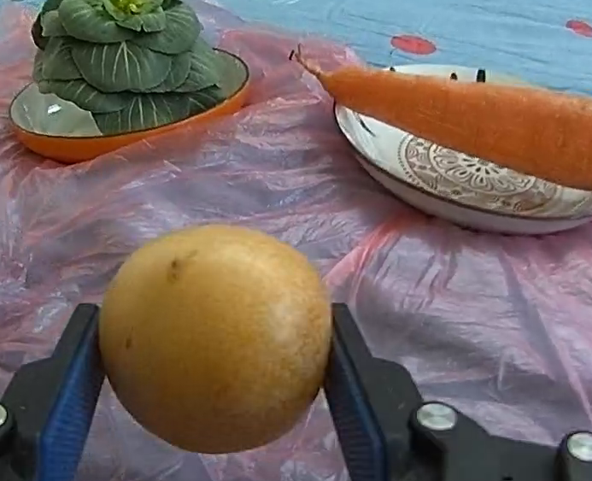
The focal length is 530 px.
### What's the camera depth reading for the pink plastic sheet seen at (525, 341) in meters? Return JSON.
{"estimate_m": 0.176}

### Compute the norm of the vector from point (81, 153) to the pink plastic sheet seen at (525, 341). I need it in meters. Return JSON.
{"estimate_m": 0.247}

### Estimate depth: the yellow fruit seen at (215, 338). I need it in meters. Return JSON.
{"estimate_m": 0.093}

### Between point (81, 153) and point (214, 286), what's closest to the camera? Return JSON.
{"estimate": "point (214, 286)"}

### distance camera point (138, 431)
I need it in meters. Return JSON.
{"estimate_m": 0.162}

### How far is point (430, 93) from me, looking through this camera in meters? Return JSON.
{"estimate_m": 0.273}

### How far back is point (166, 112) relative to point (252, 330), as seen by the camera in meters? Return JSON.
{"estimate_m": 0.219}

### distance camera point (480, 175)
I need it in meters. Return JSON.
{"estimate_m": 0.271}

